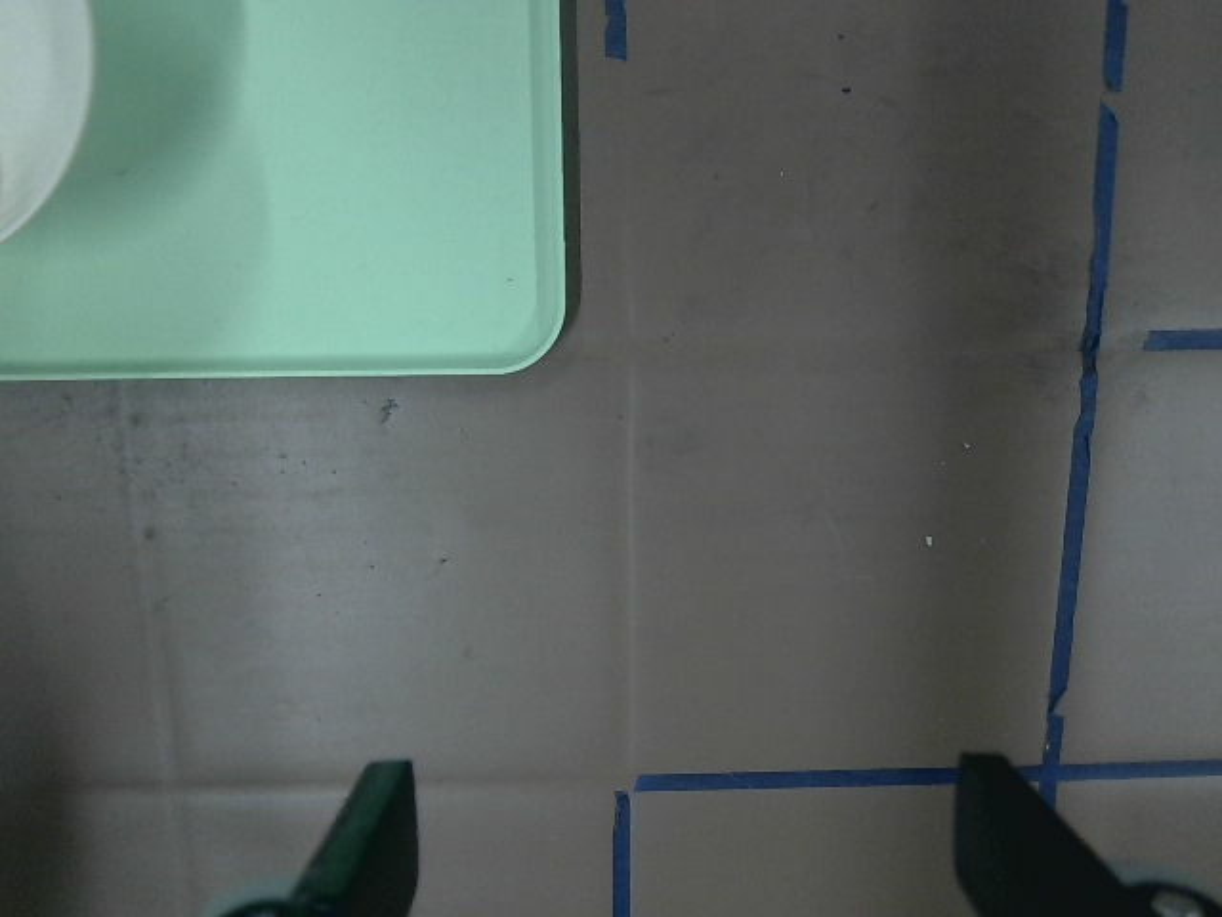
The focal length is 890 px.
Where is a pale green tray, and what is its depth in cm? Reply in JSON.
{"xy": [316, 186], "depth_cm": 41.4}
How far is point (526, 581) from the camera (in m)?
0.457
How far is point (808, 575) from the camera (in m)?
0.461
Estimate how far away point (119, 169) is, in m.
0.409
